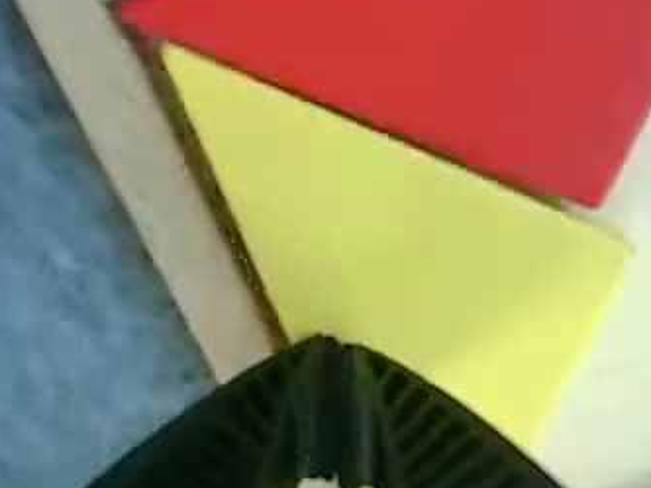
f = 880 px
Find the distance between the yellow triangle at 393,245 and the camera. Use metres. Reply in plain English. In camera coordinates, the yellow triangle at 393,245 has a depth of 0.115 m.
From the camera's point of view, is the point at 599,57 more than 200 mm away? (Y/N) N
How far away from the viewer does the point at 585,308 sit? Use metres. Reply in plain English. In this image, the depth of the point at 585,308 is roughly 0.114 m.
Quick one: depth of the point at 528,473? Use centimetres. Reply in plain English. The point at 528,473 lies at roughly 9.6 cm from the camera.
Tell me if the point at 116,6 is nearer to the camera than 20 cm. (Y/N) Y
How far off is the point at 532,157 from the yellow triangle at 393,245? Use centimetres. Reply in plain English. Straight-line distance, the yellow triangle at 393,245 to the point at 532,157: 2.1 cm.
